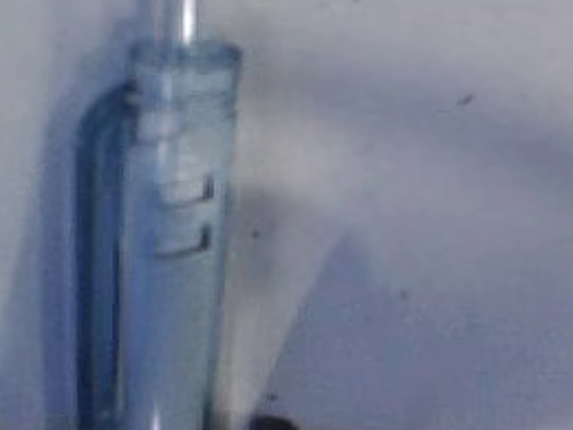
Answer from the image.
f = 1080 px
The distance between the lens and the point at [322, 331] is 11.5 centimeters.
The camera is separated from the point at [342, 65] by 10.6 centimeters.
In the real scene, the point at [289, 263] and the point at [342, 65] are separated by 2.1 centimeters, point to point.
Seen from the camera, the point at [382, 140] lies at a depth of 10.8 centimeters.
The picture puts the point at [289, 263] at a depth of 11.3 centimeters.
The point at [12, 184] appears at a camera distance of 11.1 centimeters.
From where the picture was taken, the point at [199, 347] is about 10.8 centimeters away.
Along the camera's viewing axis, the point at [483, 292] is 11.2 centimeters out.
